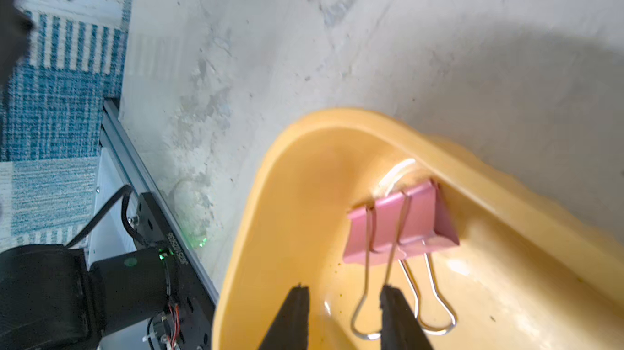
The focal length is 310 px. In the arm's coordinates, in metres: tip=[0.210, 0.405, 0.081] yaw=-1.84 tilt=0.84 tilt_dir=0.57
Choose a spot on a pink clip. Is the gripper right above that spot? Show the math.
Pink clip: at (429, 231)
Going straight down, the gripper lands at: (430, 257)
Error right in the picture ≈ 0.009 m
Error up in the picture ≈ 0.016 m
Picture right, in the arm's axes = (cos(yaw), sin(yaw)) = (cos(-1.84), sin(-1.84)) = (-0.266, -0.964)
Picture up, in the arm's axes = (-sin(yaw), cos(yaw)) = (0.964, -0.266)
Move = error right × picture right + error up × picture up = 0.009 × (-0.266, -0.964) + 0.016 × (0.964, -0.266) = (0.013, -0.013) m
Goal = tip + move = (0.210, 0.405) + (0.013, -0.013) = (0.223, 0.392) m
Length of the move = √(0.013² + (-0.013)²) = 0.018 m
Lined up (within 0.02 m)? 0.018 < 0.02, so yes
